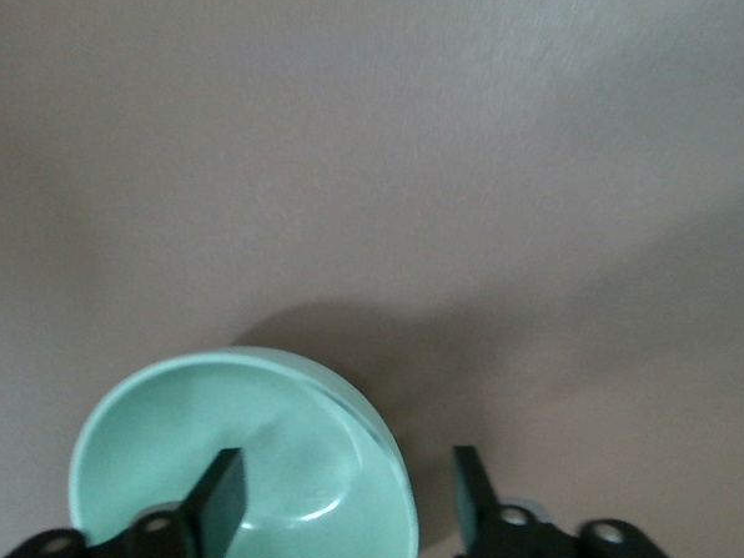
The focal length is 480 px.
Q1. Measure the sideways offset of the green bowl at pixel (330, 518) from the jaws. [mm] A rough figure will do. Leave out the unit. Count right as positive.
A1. -11

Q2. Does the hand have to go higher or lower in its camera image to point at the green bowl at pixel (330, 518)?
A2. down

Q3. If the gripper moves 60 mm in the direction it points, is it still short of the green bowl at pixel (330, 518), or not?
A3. no

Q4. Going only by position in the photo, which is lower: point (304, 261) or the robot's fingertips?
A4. the robot's fingertips

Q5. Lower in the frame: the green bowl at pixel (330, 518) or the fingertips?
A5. the green bowl at pixel (330, 518)

